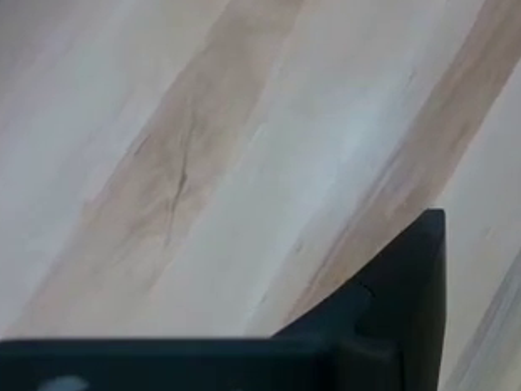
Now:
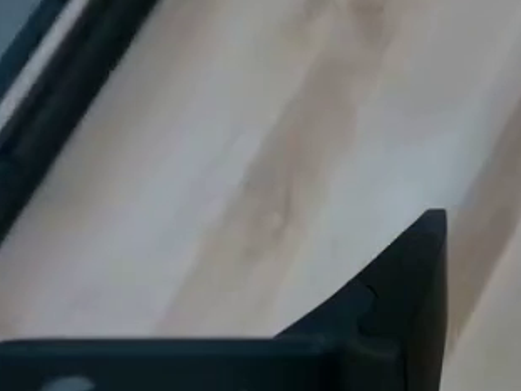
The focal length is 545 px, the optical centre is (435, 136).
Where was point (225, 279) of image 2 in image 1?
[106, 253]
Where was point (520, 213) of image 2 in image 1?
[441, 190]
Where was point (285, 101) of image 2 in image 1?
[186, 59]
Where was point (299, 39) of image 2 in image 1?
out of view
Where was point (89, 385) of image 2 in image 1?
on the gripper
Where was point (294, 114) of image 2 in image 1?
[195, 74]
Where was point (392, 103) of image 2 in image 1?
[306, 68]
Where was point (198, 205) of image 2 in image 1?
[79, 170]
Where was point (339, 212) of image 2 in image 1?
[240, 184]
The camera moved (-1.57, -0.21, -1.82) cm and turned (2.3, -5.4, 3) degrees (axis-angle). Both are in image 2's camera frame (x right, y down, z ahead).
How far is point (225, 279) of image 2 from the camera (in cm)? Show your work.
In image 1: (106, 253)
Lens distortion: small
With the camera's turn undone = (106, 253) rotated by (-2.3, 5.4, -3) degrees = (176, 285)
Shift in x = 176 - 225 = -49 px
Pixels from centre = 176 - 435 = -259 px
Depth = (focal length · move right - pixels from centre · move ahead) / shift = (545 · (-1.57) - (-259) · (-1.82)) / (-49) = (-855.65 - 471.38) / (-49) = -1327.03 / (-49) = 27.1 cm
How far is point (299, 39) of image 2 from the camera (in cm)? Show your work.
In image 1: out of view, so can't triangulate
Depth ≈ 28.7 cm
